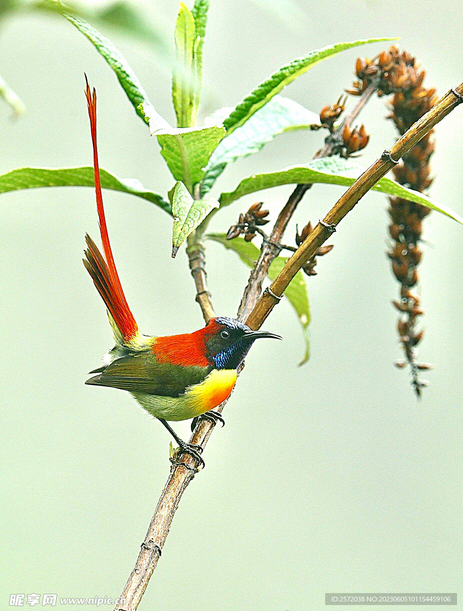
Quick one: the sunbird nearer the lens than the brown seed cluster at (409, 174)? yes
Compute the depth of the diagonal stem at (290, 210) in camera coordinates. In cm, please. 43.0
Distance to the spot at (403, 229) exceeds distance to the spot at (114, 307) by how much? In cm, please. 11.1
